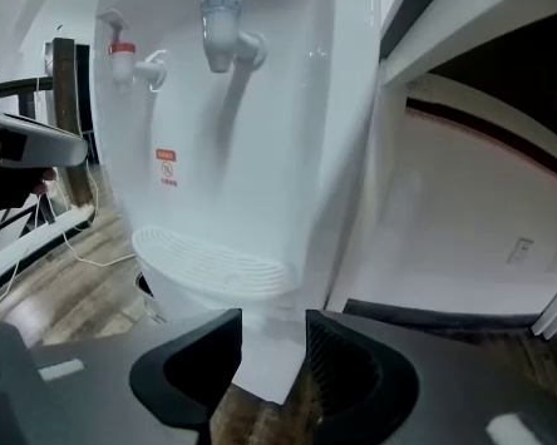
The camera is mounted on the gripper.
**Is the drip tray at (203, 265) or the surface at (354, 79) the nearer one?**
Going with the surface at (354, 79).

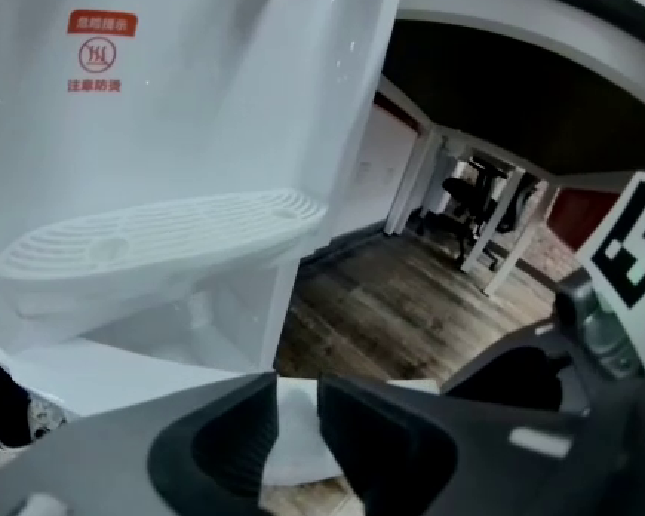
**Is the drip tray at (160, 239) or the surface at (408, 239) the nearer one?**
Going with the drip tray at (160, 239).

